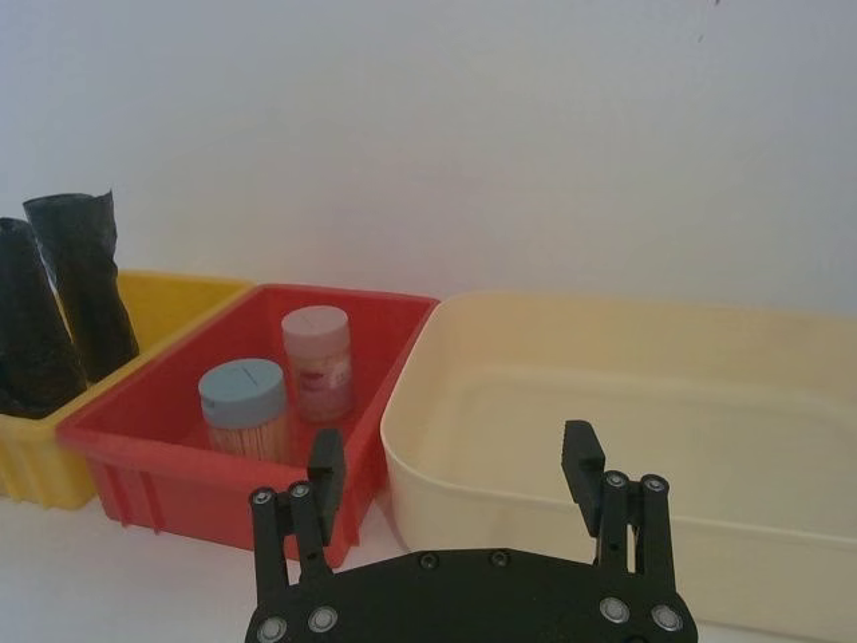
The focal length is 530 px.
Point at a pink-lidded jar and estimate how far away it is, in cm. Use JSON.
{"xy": [316, 334], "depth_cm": 38.8}
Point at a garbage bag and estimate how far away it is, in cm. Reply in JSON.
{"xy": [72, 224], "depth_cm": 39.7}
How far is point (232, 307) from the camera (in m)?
0.45
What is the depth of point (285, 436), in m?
0.34
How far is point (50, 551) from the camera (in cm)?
31.3
